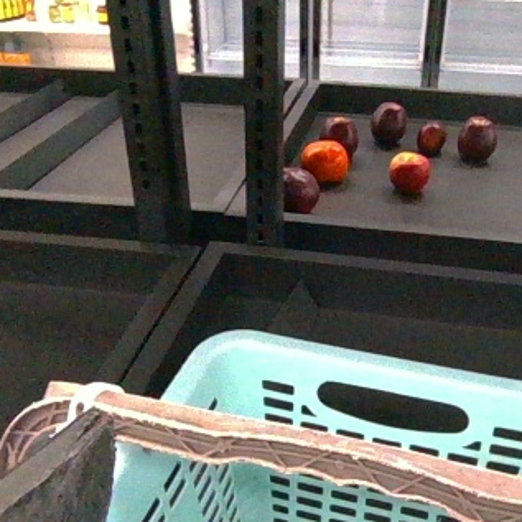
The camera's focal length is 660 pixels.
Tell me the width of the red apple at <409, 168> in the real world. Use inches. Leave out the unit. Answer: 3.0
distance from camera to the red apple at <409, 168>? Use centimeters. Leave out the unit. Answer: 120.8
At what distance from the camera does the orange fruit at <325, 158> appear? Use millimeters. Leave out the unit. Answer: 1207
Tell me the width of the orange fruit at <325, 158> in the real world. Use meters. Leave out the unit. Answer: 0.085
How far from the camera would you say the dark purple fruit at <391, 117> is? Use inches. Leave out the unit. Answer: 56.3
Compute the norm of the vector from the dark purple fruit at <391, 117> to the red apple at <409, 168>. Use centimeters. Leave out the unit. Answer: 26.9
